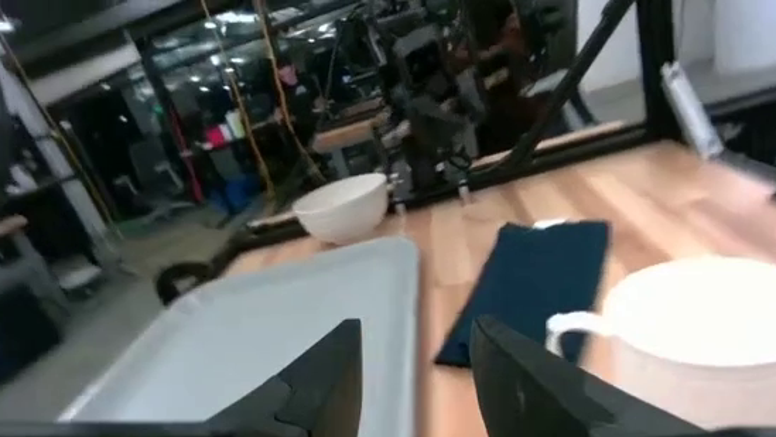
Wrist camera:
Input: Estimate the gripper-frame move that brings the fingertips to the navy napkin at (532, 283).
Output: 0.133 metres right, then 0.113 metres down, then 0.303 metres forward
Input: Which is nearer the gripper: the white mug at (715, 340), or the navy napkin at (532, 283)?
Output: the white mug
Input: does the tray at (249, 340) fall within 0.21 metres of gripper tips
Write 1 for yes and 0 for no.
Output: 0
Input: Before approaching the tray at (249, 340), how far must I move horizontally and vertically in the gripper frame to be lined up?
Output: 0.157 metres left, then 0.206 metres down
